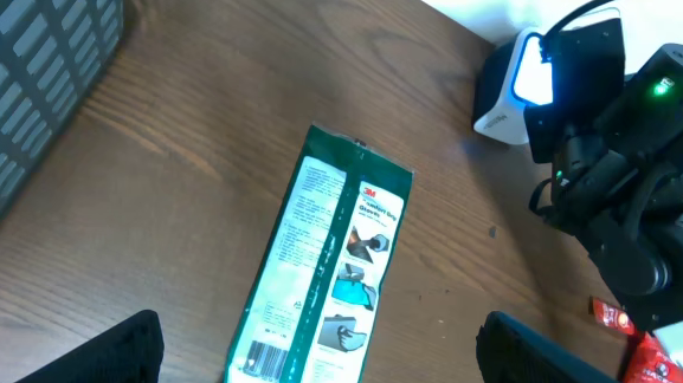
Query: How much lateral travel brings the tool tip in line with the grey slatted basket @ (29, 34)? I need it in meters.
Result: left: 0.158
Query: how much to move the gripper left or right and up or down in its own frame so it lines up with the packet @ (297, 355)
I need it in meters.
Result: left: 0.019; down: 0.228
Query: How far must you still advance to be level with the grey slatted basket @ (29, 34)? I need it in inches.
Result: 6.1
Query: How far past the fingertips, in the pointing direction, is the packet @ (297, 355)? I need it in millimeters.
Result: 194
